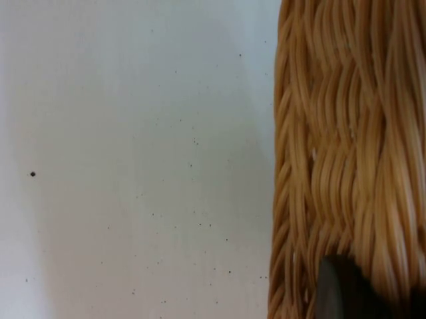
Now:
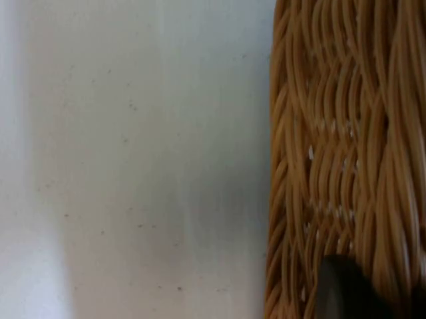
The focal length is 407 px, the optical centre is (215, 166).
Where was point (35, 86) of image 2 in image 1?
[135, 134]
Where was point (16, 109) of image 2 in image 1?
[124, 148]
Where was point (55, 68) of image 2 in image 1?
[147, 122]
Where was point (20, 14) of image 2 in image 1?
[127, 91]
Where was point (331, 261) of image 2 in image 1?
on the gripper
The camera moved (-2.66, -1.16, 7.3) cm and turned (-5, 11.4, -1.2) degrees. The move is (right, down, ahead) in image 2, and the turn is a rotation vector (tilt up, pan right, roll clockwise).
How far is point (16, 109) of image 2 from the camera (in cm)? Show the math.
Same point in image 1: (124, 148)
Lens distortion: small
With the camera's turn undone = (124, 148) rotated by (5, -11.4, 1.2) degrees = (33, 107)
Parallax in x = 33 − 16 = 17 px
Pixels from centre = 33 − 215 = -182 px
Depth = (focal length × move right − pixels from centre × move ahead) / parallax = (407 × (-2.66) − (-182) × 7.3) / 17 = (-1082.62 − (-1328.6)) / 17 = 245.98 / 17 = 14.5 cm
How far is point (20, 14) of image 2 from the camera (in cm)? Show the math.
Same point in image 1: (127, 91)
Lens distortion: small
With the camera's turn undone = (127, 91) rotated by (5, -11.4, 1.2) degrees = (36, 44)
Parallax in y = 44 − 14 = 30 px
Pixels from centre = 44 − 166 = -122 px
Depth = (focal length × move down − pixels from centre × move ahead) / parallax = (407 × (-1.16) − (-122) × 7.3) / 30 = (-472.12 − (-890.6)) / 30 = 418.48 / 30 = 13.9 cm
